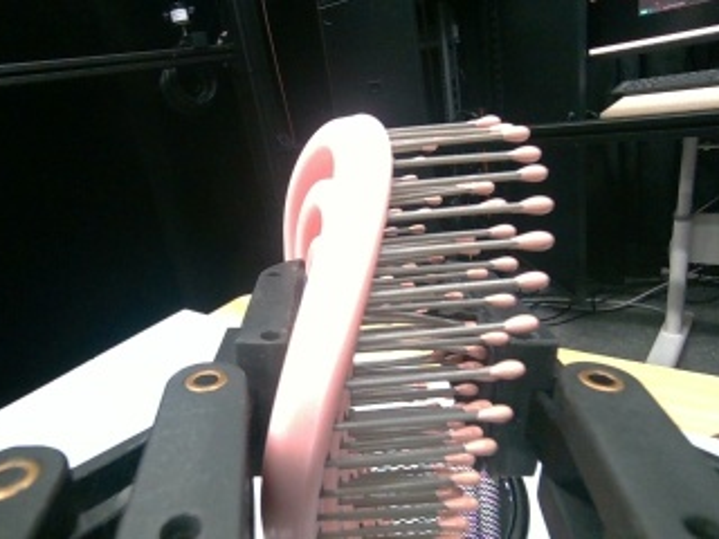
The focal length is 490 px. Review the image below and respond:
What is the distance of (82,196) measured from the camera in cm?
107.9

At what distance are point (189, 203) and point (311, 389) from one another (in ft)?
4.384

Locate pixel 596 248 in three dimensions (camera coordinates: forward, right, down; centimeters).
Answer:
(161.6, 76.1, -6.8)

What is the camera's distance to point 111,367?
486 mm

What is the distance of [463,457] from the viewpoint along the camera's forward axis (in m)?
0.084

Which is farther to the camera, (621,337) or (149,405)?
(621,337)

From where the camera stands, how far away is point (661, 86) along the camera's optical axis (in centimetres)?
118.5

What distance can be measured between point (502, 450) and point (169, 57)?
1306mm

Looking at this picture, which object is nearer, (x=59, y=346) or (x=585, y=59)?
(x=59, y=346)

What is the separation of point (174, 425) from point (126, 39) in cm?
131.0

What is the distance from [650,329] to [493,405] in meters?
1.748

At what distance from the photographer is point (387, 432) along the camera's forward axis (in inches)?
3.46

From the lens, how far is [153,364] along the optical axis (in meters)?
0.482

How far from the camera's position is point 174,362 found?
480 millimetres

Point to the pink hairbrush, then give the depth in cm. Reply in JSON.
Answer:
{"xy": [340, 326], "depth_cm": 6.8}

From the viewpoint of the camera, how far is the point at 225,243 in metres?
1.411

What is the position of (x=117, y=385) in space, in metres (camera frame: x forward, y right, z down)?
(0.454, -0.233, 0.112)

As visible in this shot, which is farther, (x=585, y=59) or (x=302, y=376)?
(x=585, y=59)
